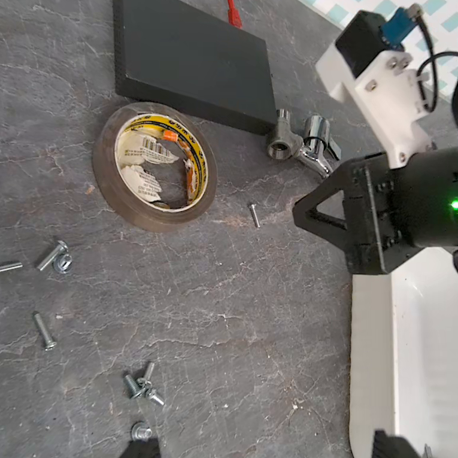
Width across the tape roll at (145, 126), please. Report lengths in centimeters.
Best guess: 9.8 cm.
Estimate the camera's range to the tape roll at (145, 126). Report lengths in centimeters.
I'd say 33.1 cm.
